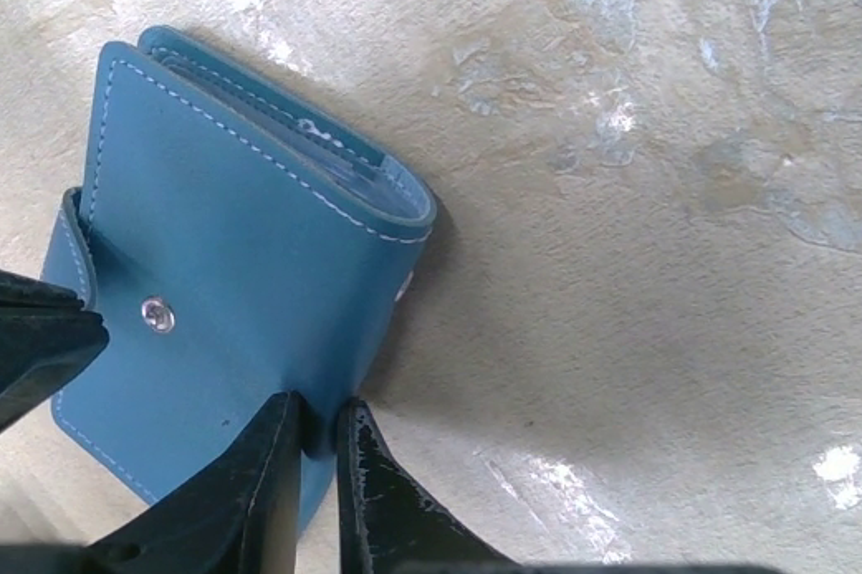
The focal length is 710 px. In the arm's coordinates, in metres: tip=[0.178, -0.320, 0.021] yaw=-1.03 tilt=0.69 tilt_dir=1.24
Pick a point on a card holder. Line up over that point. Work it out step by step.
Card holder: at (237, 239)
Where the gripper would land: (349, 391)
Error right in the image ≈ -0.015 m
Error up in the image ≈ 0.037 m
Image right, in the arm's axes = (cos(yaw), sin(yaw)) = (cos(-1.03), sin(-1.03)) = (0.515, -0.857)
Image up, in the arm's axes = (-sin(yaw), cos(yaw)) = (0.857, 0.515)
Move = error right × image right + error up × image up = -0.015 × (0.515, -0.857) + 0.037 × (0.857, 0.515) = (0.024, 0.032) m
Goal = tip + move = (0.178, -0.320) + (0.024, 0.032) = (0.202, -0.288) m
Length of the move = √(0.024² + 0.032²) = 0.040 m
Lined up already (within 0.02 m)? 0.040 ≥ 0.02, so no
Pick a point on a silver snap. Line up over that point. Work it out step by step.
Silver snap: at (159, 318)
Where the gripper would land: (349, 391)
Error right in the image ≈ -0.037 m
Error up in the image ≈ 0.016 m
Image right, in the arm's axes = (cos(yaw), sin(yaw)) = (cos(-1.03), sin(-1.03)) = (0.515, -0.857)
Image up, in the arm's axes = (-sin(yaw), cos(yaw)) = (0.857, 0.515)
Move = error right × image right + error up × image up = -0.037 × (0.515, -0.857) + 0.016 × (0.857, 0.515) = (-0.005, 0.040) m
Goal = tip + move = (0.178, -0.320) + (-0.005, 0.040) = (0.173, -0.280) m
Length of the move = √((-0.005)² + 0.040²) = 0.040 m
Lined up already (within 0.02 m)? 0.040 ≥ 0.02, so no
